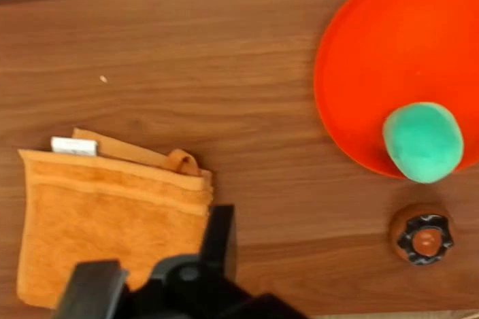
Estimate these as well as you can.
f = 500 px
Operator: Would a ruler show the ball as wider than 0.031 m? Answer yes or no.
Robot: yes
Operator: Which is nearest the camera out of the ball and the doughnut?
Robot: The ball is in front.
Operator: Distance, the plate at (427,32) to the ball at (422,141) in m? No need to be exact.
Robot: Around 0.10 m.
